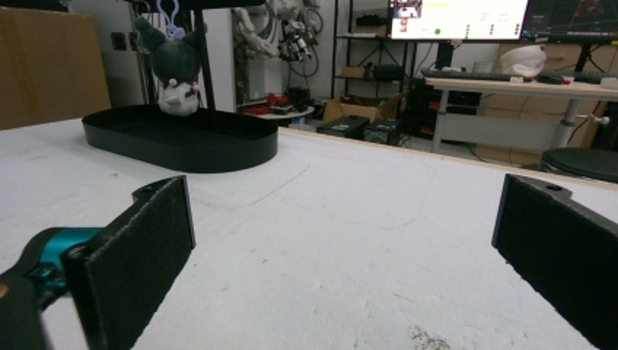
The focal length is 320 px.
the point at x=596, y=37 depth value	1353 millimeters
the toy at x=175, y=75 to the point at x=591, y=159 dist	1202 millimeters
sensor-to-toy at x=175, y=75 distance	431 millimeters
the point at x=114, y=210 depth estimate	265 millimeters
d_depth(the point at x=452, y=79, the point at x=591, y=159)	359 millimeters
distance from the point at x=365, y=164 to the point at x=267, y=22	2880 millimeters
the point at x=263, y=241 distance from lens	228 millimeters
